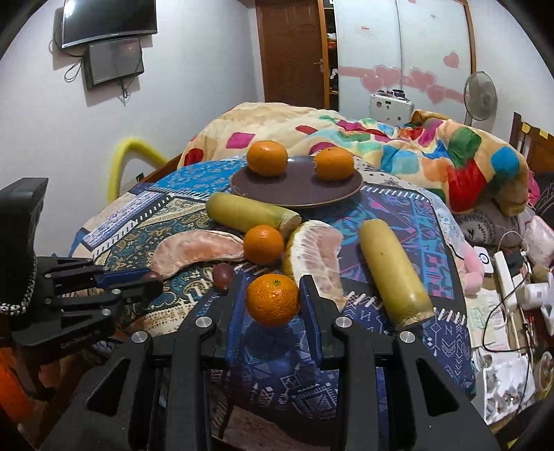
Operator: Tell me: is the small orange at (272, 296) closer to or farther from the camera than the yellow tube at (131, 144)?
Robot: closer
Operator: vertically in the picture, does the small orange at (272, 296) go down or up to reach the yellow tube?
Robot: up
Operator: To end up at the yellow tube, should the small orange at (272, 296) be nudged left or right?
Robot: left
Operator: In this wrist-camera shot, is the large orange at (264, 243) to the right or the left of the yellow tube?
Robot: right
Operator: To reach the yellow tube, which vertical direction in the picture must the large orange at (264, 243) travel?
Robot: up
